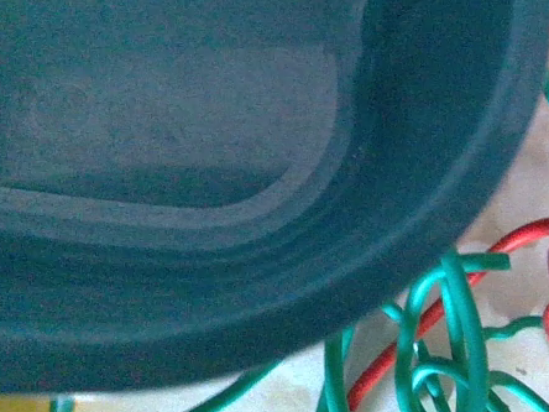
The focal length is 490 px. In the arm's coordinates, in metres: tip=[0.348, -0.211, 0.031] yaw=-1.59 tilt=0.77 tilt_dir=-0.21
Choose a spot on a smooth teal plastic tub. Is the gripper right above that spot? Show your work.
Smooth teal plastic tub: at (247, 64)
Where the gripper would land: (338, 315)
Gap right in the image ≈ -0.021 m
Gap up in the image ≈ 0.059 m
Image right, in the arm's axes = (cos(yaw), sin(yaw)) = (cos(-1.59), sin(-1.59)) = (-0.019, -1.000)
Image up, in the arm's axes = (-sin(yaw), cos(yaw)) = (1.000, -0.019)
Move = gap right · image right + gap up · image up = -0.021 · (-0.019, -1.000) + 0.059 · (1.000, -0.019) = (0.059, 0.020) m
New position = tip + move = (0.348, -0.211) + (0.059, 0.020) = (0.407, -0.191) m
Length of the move = √(0.059² + 0.020²) = 0.062 m
Lined up (within 0.02 m)? 0.062 ≥ 0.02, so no
